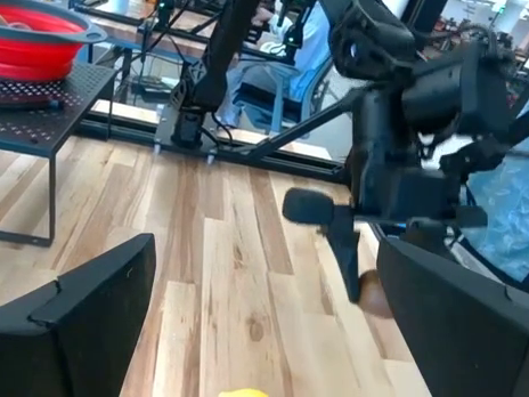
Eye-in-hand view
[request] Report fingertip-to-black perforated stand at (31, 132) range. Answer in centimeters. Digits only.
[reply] 38.8
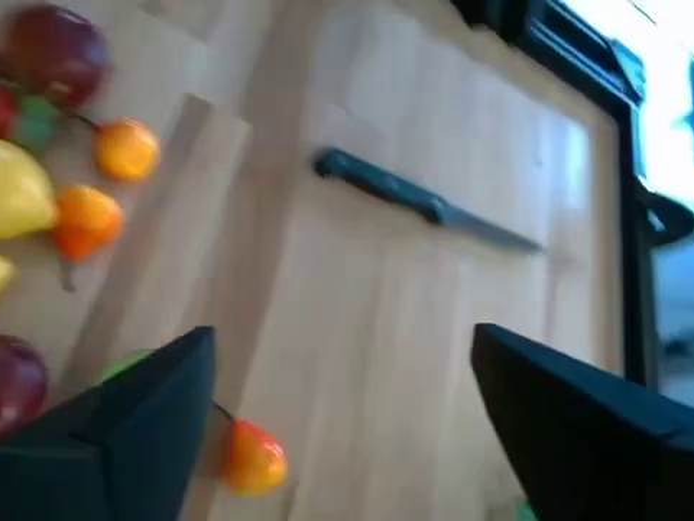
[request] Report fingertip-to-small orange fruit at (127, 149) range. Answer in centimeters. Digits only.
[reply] 17.7
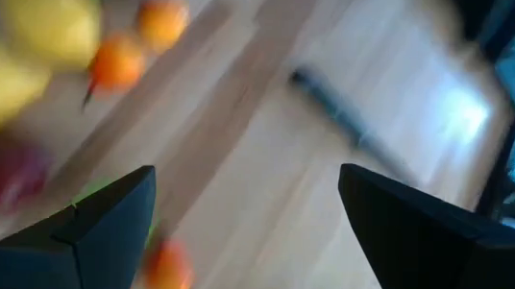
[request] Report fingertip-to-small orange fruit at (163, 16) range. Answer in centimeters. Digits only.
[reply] 13.1
